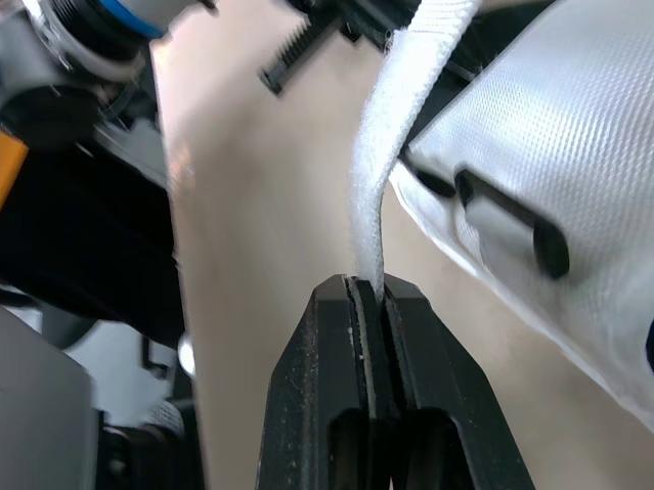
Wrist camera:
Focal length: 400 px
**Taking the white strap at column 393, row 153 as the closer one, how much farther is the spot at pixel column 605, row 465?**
Around 2.4cm.

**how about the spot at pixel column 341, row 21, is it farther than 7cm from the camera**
Yes.

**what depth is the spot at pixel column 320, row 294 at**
Around 7.5cm.

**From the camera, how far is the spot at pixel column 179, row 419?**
Around 33.3cm.

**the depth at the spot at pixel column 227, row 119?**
Around 29.9cm.

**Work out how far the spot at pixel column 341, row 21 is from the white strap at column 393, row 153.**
Around 11.8cm.

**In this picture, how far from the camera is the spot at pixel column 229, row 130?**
Around 28.8cm.

